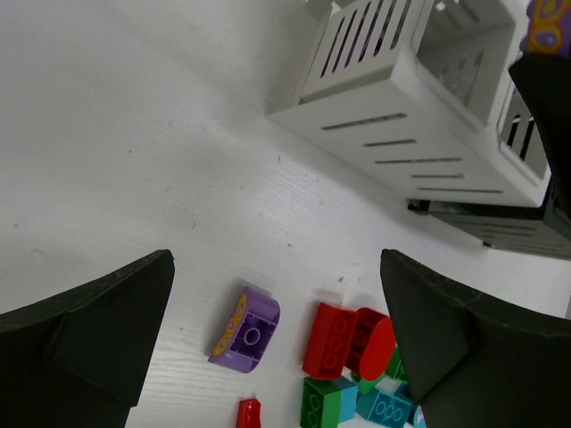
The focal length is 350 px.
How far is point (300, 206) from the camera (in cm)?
30.3
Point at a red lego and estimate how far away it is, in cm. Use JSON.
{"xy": [334, 325], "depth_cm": 30.9}
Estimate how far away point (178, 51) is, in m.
0.24
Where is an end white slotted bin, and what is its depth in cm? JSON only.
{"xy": [405, 93], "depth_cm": 17.8}
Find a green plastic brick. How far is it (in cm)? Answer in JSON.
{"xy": [322, 396], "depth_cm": 30.7}
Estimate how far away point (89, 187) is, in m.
0.22
